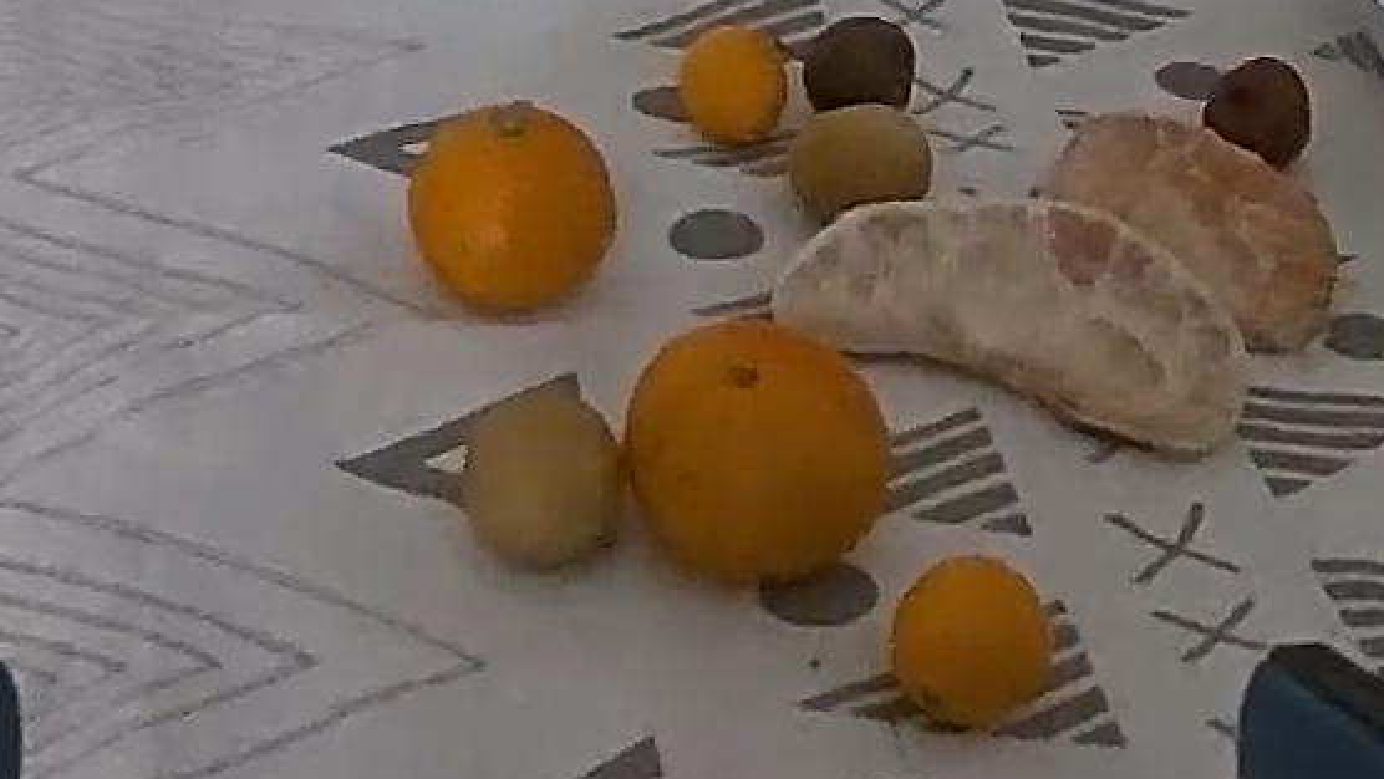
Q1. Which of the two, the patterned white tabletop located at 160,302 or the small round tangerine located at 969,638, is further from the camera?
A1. The patterned white tabletop, it's more distant.

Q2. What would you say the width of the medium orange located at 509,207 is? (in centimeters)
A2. 3.8cm, roughly.

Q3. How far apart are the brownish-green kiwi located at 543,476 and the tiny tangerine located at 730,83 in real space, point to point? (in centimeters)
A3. Estimated: 12.8cm.

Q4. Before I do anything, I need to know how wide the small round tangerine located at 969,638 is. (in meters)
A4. Approximately 0.026m.

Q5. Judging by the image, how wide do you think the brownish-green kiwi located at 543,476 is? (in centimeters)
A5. The brownish-green kiwi located at 543,476: about 2.8cm.

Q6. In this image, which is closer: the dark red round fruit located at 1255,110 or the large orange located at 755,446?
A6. Going with the large orange.

